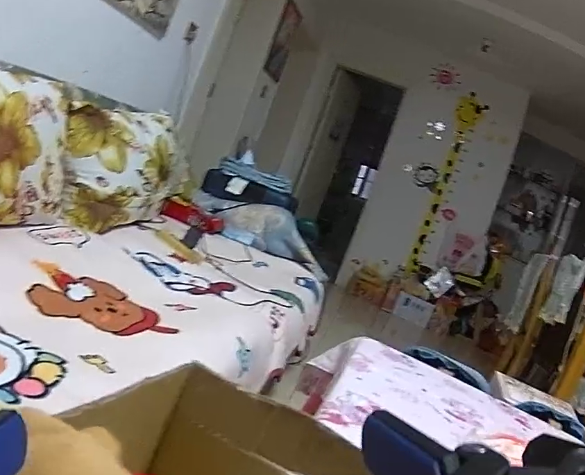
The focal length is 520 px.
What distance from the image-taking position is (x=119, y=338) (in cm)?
71.6

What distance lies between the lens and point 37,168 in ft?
2.929

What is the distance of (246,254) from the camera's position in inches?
64.29

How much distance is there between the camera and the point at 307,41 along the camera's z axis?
11.608 ft

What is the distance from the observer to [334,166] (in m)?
4.591

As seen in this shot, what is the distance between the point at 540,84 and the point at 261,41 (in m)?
2.075

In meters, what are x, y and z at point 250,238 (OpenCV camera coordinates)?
(-0.140, 0.003, 1.752)

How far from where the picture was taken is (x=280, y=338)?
115.1cm

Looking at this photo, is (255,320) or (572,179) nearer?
(255,320)

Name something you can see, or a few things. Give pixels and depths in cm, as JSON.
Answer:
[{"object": "open box", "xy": [256, 473], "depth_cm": 28.5}]

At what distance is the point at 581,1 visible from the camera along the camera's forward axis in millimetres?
2090

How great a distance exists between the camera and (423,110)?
3823 millimetres

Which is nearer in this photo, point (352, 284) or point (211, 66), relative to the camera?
point (211, 66)

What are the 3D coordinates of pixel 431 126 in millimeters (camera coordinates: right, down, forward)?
(1073, -850, 3817)

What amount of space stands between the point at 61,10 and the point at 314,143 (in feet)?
10.014

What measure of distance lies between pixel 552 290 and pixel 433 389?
159.3 cm

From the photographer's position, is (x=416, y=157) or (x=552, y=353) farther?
(x=416, y=157)

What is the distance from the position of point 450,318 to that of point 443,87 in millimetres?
1724
